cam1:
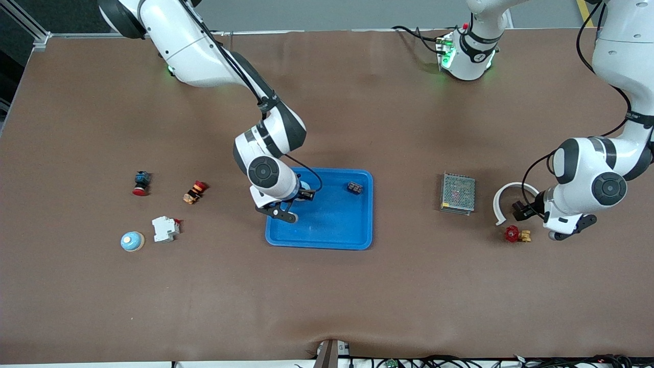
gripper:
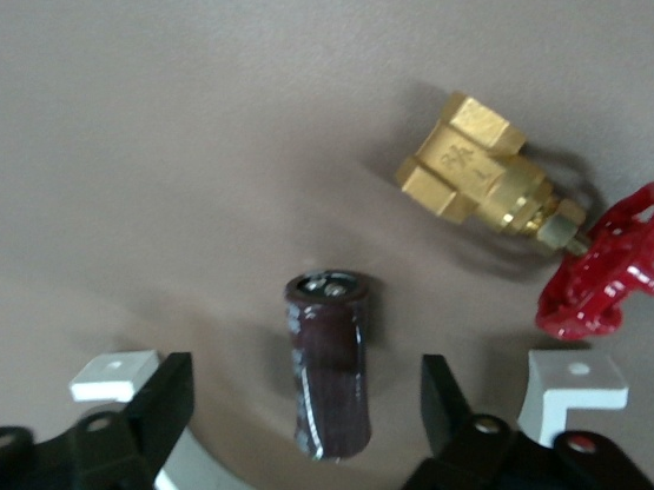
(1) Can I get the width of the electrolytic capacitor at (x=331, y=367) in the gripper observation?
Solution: Around 25 mm
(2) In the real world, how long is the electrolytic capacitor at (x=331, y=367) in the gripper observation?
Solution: Around 66 mm
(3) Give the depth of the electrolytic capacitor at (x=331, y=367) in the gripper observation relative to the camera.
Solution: Around 153 mm
